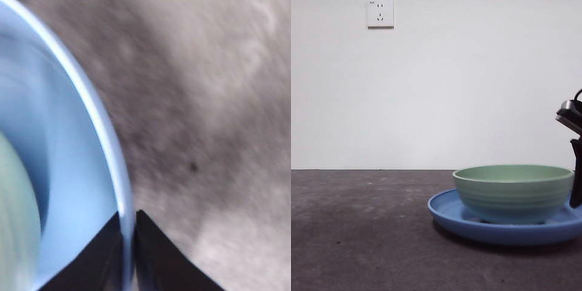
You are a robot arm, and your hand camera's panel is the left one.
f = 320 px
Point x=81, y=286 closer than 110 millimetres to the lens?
Yes
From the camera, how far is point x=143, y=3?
127 millimetres
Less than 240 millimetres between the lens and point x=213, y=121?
Yes
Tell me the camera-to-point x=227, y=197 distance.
127 millimetres
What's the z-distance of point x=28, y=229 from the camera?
130 millimetres
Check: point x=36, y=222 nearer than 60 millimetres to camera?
No
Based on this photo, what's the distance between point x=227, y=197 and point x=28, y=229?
81 millimetres
